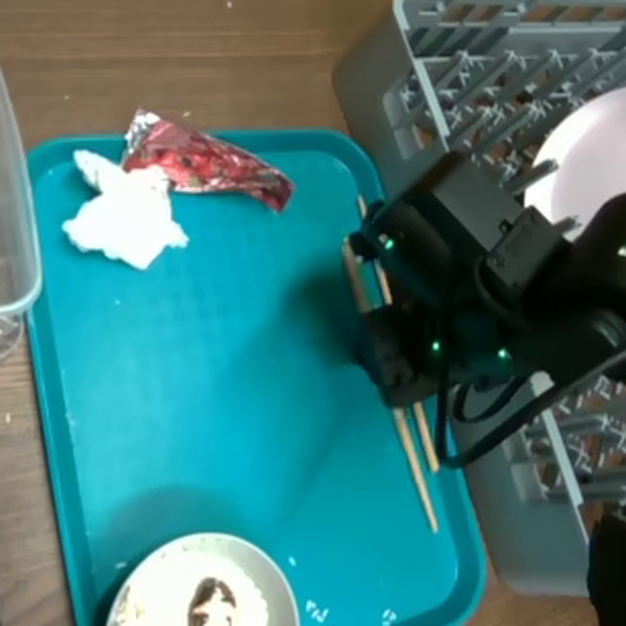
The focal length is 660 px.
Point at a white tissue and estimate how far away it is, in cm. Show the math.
Location: (124, 226)
Edges: (116, 259), (137, 168)
Size in pixels = √((137 - 116)² + (259 - 168)²) = 93 px
Physical size ≈ 6.8 cm
Depth = focal length · physical size / size in pixels = 660 · 6.8 / 93 = 48.3 cm
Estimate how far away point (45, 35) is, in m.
0.525
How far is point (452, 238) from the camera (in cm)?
33.5
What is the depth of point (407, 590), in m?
0.498
